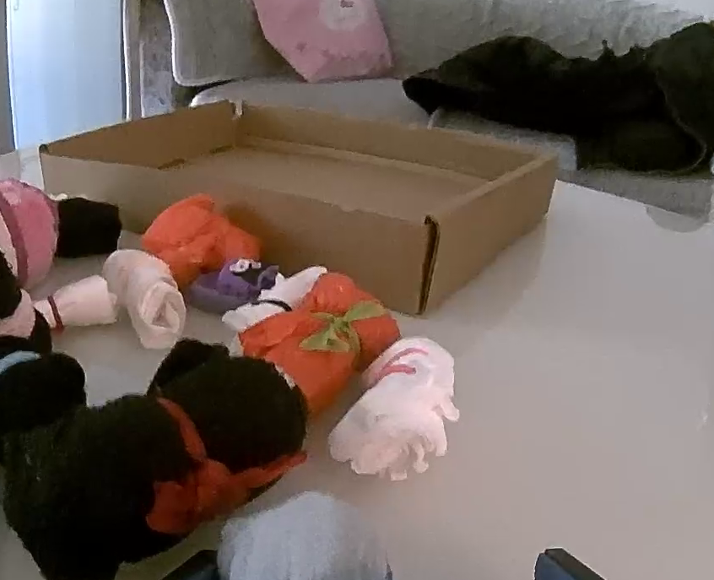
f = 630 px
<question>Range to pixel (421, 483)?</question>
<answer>19.7 centimetres</answer>
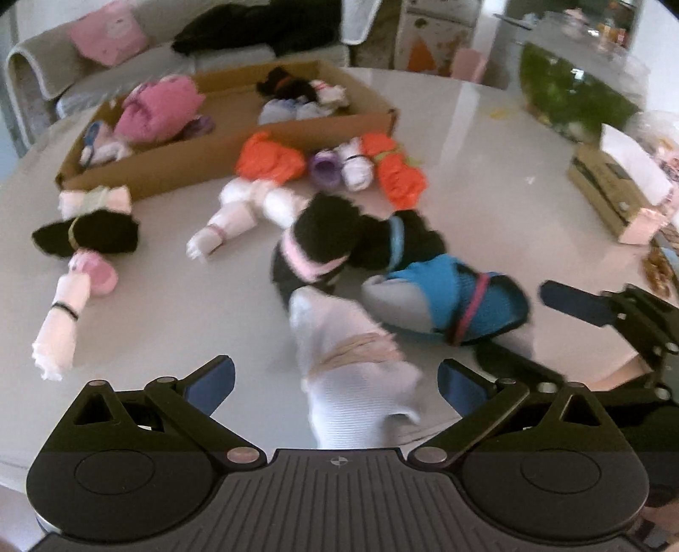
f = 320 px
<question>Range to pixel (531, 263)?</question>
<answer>22.8 centimetres</answer>
